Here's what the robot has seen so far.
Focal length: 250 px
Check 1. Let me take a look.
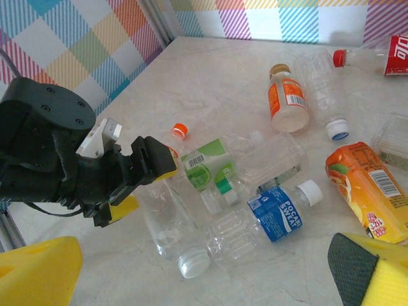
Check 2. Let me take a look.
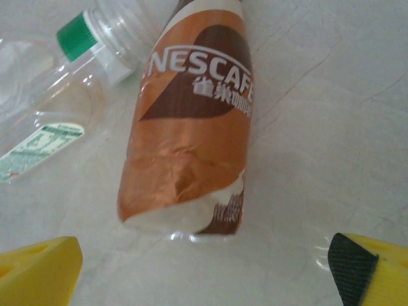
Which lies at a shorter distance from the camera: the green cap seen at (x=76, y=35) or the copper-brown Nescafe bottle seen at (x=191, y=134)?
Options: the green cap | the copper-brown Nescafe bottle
the copper-brown Nescafe bottle
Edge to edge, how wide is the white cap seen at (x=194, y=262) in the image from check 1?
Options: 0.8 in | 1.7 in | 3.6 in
1.7 in
